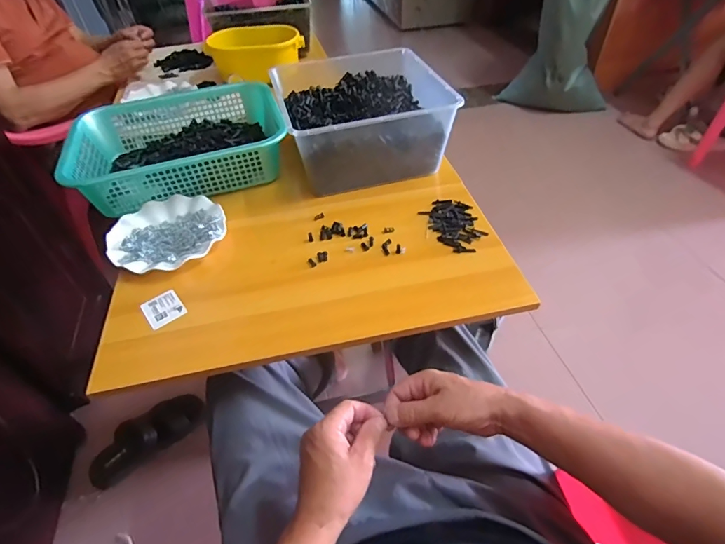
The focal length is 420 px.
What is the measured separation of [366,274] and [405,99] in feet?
1.42

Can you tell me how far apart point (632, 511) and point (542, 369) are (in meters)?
0.81

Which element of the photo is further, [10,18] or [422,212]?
[10,18]

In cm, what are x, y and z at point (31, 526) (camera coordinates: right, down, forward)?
(-60.4, 46.5, 77.3)

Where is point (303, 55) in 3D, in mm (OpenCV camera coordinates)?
(-166, -614, 1199)

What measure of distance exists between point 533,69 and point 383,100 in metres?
1.36

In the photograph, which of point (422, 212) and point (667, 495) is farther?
point (422, 212)

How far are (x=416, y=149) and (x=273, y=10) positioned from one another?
2.568 feet

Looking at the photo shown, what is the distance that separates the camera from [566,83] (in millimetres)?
1859

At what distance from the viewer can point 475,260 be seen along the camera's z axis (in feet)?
2.11

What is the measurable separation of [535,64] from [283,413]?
6.206 ft

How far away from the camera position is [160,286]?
642mm

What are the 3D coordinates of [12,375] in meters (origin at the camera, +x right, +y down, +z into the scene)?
(-0.662, 0.196, 0.802)

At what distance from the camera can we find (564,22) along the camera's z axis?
168.6 centimetres

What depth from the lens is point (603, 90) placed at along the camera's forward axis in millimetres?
2079

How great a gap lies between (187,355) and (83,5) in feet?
8.14

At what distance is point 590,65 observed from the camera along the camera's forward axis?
1.93 metres

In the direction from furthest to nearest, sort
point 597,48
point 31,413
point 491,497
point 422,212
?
point 597,48 → point 31,413 → point 422,212 → point 491,497

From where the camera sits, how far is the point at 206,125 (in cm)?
91.6

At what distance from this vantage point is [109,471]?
911mm

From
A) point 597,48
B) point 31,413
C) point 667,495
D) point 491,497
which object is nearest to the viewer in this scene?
point 667,495

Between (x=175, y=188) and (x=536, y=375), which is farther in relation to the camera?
(x=536, y=375)

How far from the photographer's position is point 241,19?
1213 millimetres
